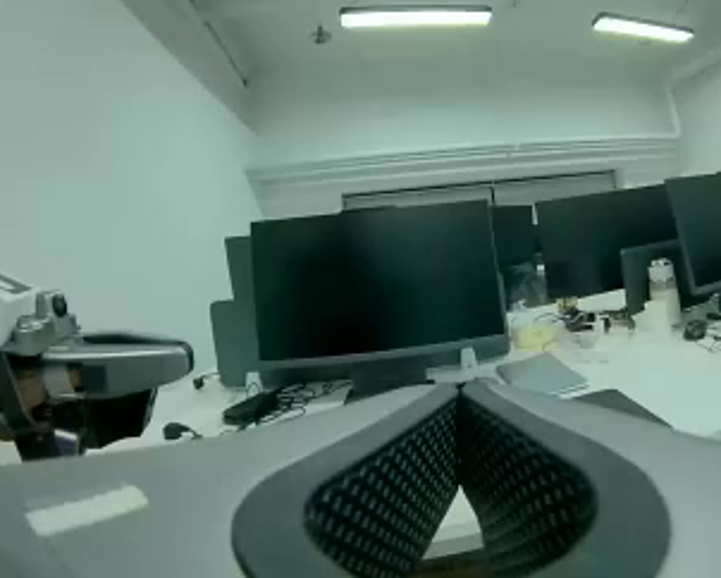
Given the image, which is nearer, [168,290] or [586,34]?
[168,290]

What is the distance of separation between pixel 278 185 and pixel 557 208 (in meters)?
3.30

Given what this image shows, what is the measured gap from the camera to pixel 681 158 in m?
3.18

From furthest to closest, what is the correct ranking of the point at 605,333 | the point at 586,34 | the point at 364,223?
the point at 586,34
the point at 605,333
the point at 364,223

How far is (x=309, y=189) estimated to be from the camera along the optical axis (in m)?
3.88

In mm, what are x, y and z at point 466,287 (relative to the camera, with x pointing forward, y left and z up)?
(758, -226, -2)

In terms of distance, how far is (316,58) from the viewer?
141.68 inches

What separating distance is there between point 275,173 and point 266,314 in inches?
129.10

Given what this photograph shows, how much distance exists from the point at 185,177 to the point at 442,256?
2469mm

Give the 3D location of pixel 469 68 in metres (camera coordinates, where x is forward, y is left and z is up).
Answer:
(3.438, -1.142, 2.495)

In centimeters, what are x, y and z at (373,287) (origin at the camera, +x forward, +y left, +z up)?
(78.3, -2.7, 0.2)

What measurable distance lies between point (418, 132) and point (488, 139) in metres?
0.78

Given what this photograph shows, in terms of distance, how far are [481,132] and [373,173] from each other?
50.11 inches

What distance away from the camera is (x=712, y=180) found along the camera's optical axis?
25.82 inches

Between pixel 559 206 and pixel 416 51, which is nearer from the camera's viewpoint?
pixel 559 206

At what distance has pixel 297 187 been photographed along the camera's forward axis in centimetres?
388.4

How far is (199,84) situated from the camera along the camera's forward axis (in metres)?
2.79

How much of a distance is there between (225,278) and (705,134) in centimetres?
537.4

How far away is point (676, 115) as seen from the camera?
10.025 ft

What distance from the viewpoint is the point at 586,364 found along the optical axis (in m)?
0.78

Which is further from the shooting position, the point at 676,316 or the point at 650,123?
the point at 650,123

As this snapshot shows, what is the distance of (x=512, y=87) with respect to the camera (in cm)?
339.8

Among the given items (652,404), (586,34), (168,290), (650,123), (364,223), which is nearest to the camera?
(652,404)
